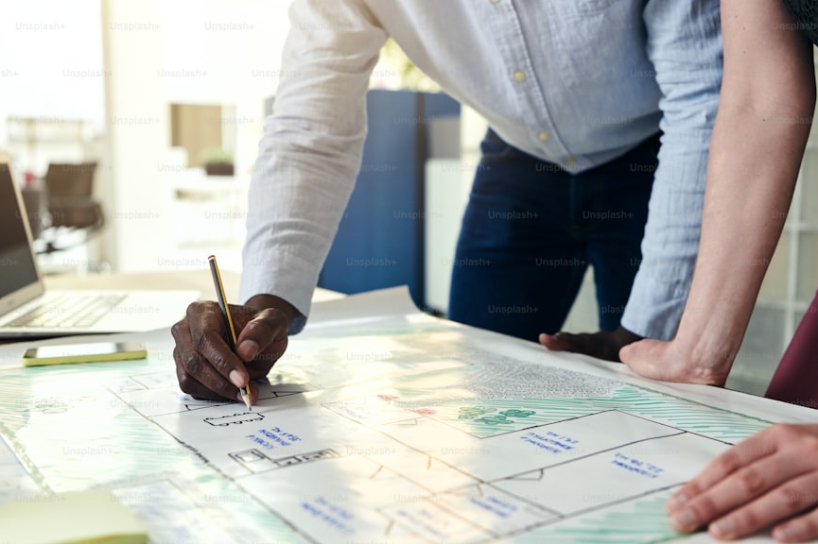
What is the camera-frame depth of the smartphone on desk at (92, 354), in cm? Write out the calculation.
Edges: (22, 356), (146, 349)
Physical size across the view ≈ 15.0 cm
Apparent size = √((146 − 22)² + (356 − 349)²) = 124 px
Focal length ≈ 770 px
Depth = focal length × physical size / apparent size = 770 × 15.0 / 124 = 93.1 cm
